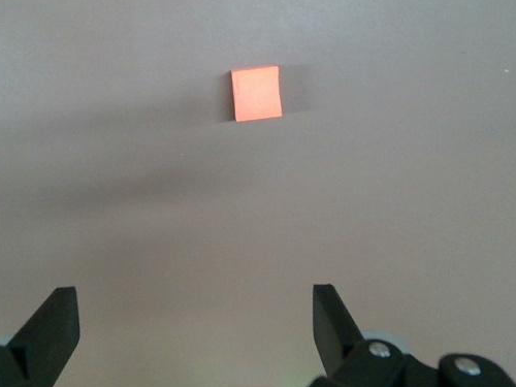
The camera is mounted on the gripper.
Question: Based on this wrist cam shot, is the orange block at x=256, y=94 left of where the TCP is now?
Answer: no

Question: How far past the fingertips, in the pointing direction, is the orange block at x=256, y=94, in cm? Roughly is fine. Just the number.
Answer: 36

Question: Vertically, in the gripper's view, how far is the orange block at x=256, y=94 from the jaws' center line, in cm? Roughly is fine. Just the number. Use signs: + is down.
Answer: -8

